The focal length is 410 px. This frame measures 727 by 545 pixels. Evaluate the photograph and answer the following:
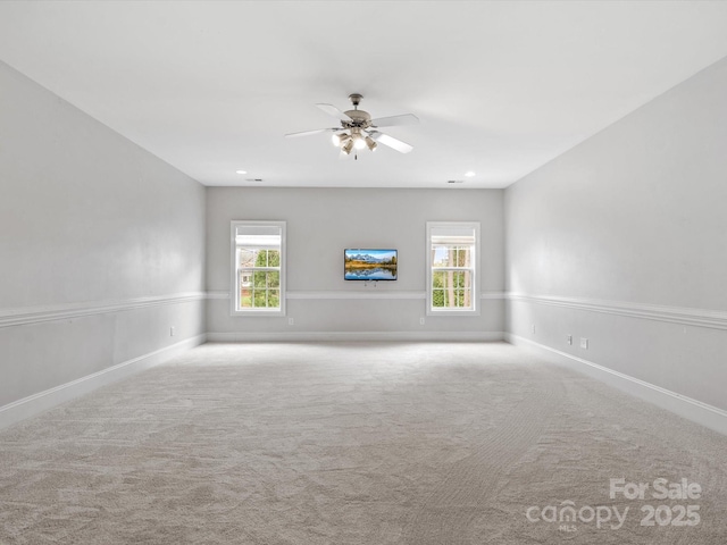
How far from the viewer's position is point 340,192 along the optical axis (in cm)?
732

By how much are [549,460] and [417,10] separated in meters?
2.81

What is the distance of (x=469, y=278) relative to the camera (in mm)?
7410

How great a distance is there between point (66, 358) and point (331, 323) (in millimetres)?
4125

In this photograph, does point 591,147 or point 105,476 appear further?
point 591,147

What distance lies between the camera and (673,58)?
2945mm

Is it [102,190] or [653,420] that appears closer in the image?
[653,420]

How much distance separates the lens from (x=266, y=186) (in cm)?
723

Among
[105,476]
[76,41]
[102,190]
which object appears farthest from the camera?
[102,190]

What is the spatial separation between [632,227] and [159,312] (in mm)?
5653

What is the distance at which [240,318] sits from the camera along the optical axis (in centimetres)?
721

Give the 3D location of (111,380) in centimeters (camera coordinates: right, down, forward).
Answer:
(-270, 116, 439)

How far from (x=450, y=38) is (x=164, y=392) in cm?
391

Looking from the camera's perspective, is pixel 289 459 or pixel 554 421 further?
pixel 554 421

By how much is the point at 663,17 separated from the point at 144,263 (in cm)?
548

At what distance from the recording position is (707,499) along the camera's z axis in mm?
2010

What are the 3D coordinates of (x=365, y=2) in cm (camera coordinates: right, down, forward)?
(1, -157, 238)

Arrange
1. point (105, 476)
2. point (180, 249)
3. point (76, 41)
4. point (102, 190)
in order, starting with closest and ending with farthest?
point (105, 476) → point (76, 41) → point (102, 190) → point (180, 249)

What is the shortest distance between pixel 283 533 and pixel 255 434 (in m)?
1.20

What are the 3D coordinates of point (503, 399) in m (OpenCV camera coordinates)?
(1.27, 1.15, 3.71)

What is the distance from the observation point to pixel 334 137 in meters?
3.78

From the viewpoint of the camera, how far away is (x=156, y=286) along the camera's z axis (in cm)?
544

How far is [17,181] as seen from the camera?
10.5 feet
